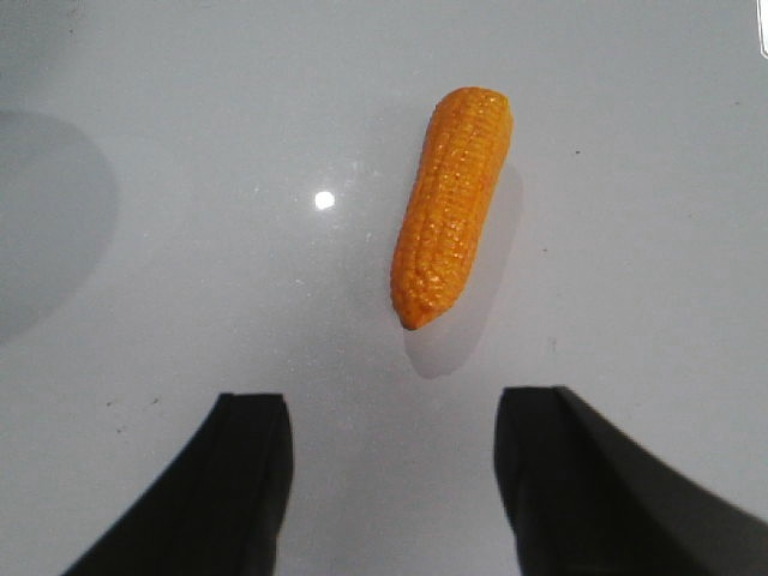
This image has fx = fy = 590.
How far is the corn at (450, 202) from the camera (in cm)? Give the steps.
Actual span ≈ 13.1 cm
Opposite edges: (417, 327), (481, 87)
Span in pixels = √((481 - 417)² + (327 - 87)²) = 248 px
Distance = focal length · actual span / span in pixels = 590 · 13.1 / 248 = 31.2 cm
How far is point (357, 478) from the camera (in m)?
0.28
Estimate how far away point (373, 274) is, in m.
0.32
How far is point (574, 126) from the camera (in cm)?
34.9
